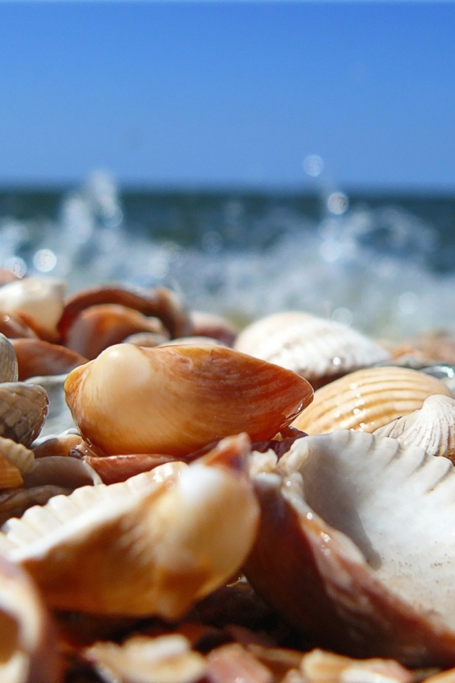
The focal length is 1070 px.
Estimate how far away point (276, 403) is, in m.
0.127
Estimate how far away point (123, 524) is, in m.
0.101
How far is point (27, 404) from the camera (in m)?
0.123
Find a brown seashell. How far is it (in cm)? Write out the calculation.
Location: (180, 397)
Edges: (67, 401), (310, 393)
Span in the image = sqrt((310 - 67)^2 + (401 - 393)^2) = 243 px
Physical span ≈ 2.8 cm
Depth = focal length * physical span / span in the image = 1070 * 2.8 / 243 = 12.3 cm
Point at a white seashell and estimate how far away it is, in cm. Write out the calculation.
Location: (309, 346)
Edges: (238, 336), (389, 357)
Span in the image = sqrt((389 - 238)^2 + (357 - 336)^2) = 152 px
Physical span ≈ 2.7 cm
Depth = focal length * physical span / span in the image = 1070 * 2.7 / 152 = 19.0 cm
